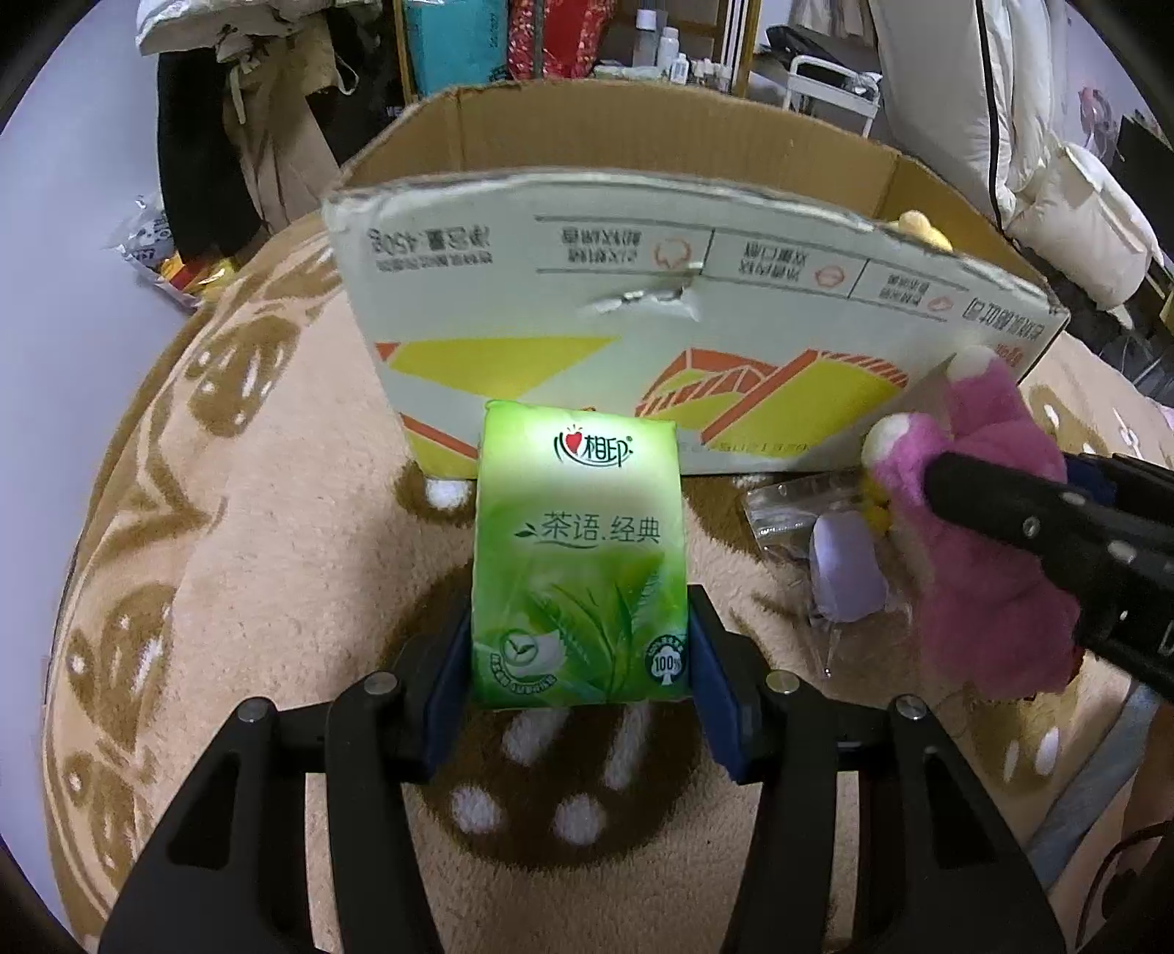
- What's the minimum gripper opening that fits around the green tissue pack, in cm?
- About 4.9 cm
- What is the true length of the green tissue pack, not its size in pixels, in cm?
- About 6.9 cm
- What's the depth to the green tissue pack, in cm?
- About 9.6 cm
